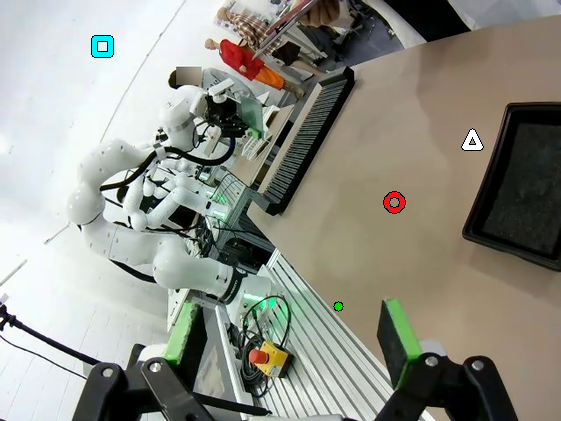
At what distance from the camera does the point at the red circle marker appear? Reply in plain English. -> It's about 19.4 inches away.
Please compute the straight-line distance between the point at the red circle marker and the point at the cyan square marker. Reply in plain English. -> Just about 224.5 inches.
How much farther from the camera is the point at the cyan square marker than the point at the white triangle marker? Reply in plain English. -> The gap is 149.9 inches.
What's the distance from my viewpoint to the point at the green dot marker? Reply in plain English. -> 19.7 inches.
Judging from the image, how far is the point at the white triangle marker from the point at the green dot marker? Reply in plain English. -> ~13.2 inches
